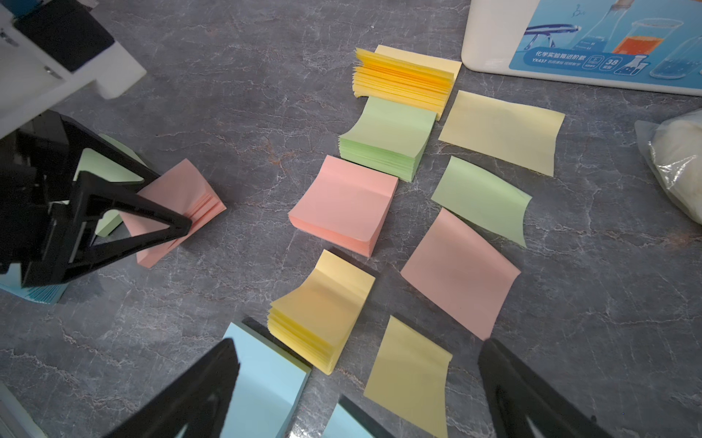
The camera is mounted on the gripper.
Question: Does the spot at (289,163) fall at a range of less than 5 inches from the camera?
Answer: no

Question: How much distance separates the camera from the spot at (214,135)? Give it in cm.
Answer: About 30.8 centimeters from the camera.

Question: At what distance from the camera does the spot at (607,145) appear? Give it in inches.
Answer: Approximately 9.3 inches.

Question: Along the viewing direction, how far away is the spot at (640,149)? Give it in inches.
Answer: About 8.5 inches from the camera.

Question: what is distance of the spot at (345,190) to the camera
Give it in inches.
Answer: 9.5 inches from the camera.

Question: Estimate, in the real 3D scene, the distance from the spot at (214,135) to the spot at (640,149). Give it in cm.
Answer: About 43.7 centimeters apart.

